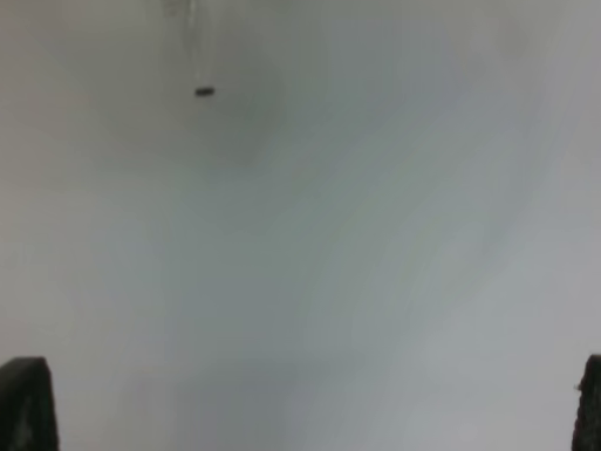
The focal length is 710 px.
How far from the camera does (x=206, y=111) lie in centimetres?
29.0

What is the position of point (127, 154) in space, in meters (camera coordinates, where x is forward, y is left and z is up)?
(0.291, 0.071, 0.029)

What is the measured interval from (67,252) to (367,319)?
12.9 cm

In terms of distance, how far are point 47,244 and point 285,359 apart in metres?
0.11

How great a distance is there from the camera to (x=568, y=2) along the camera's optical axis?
0.945 feet

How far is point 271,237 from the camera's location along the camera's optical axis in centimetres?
29.8

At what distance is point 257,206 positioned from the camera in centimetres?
29.6

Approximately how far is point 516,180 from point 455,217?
0.03 m

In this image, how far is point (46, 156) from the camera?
291 mm

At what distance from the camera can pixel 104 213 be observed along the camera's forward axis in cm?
29.5

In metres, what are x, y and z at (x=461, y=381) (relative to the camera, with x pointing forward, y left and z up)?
(0.310, -0.069, -0.067)

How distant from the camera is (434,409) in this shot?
1.021ft

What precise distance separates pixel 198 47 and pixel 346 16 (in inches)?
2.37

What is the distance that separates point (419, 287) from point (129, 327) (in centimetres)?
12.4

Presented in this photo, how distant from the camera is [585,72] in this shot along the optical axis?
29.2 cm

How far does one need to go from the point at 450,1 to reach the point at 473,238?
9.6 centimetres

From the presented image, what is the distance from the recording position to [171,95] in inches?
11.36

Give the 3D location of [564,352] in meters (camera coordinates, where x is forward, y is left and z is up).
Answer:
(0.309, -0.113, -0.054)
